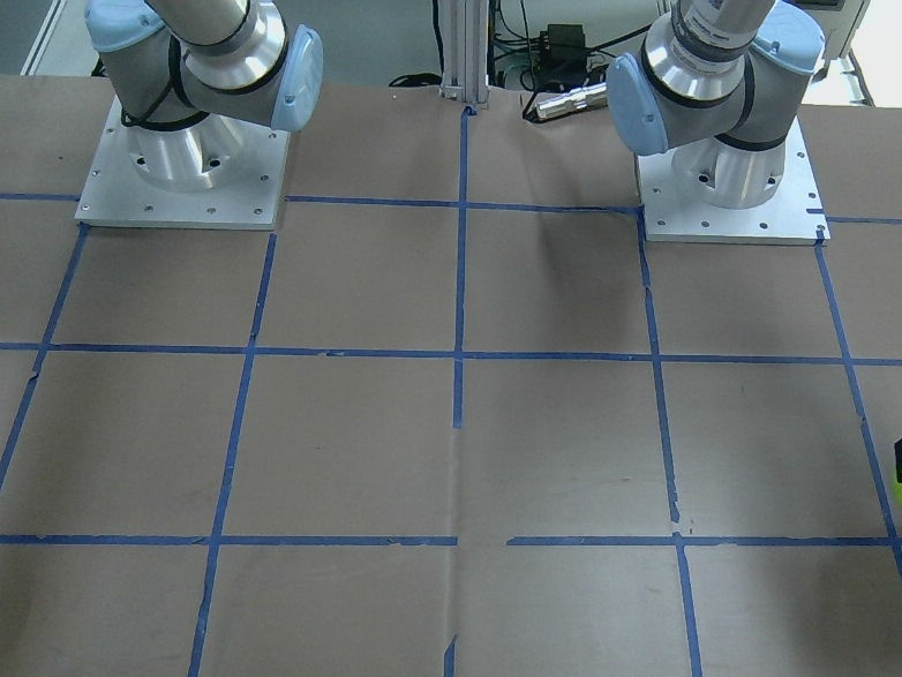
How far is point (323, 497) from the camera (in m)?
0.871
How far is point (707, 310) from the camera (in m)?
1.026
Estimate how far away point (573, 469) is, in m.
0.904
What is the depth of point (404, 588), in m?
0.827
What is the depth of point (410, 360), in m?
0.958
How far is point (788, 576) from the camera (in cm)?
85.2
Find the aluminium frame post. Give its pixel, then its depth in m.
(465, 77), 1.158 m
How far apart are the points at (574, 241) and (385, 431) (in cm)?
37.5
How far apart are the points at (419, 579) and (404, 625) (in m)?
0.050
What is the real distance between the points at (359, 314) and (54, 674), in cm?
50.1
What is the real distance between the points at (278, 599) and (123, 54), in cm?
63.1
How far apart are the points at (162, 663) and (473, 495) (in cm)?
34.7
